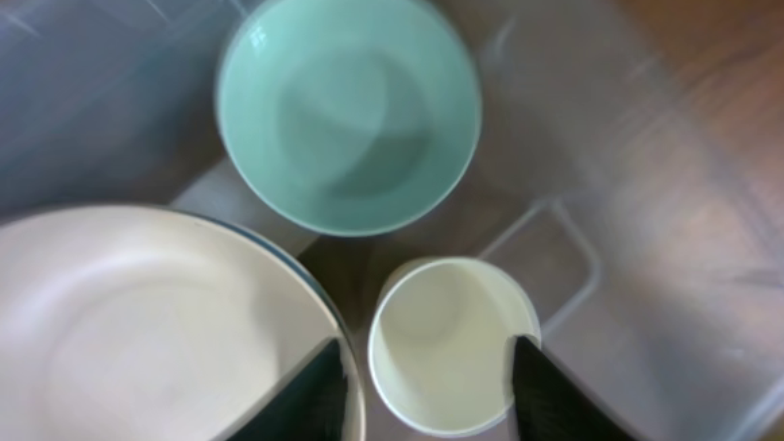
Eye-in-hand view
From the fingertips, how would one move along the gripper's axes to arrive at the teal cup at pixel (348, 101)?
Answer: Left: 4.9 centimetres, up: 1.3 centimetres, forward: 18.6 centimetres
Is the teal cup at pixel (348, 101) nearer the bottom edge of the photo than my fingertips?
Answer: No
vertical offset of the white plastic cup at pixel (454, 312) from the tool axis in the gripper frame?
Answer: Down: 11.3 centimetres
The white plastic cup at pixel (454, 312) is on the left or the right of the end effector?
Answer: Right
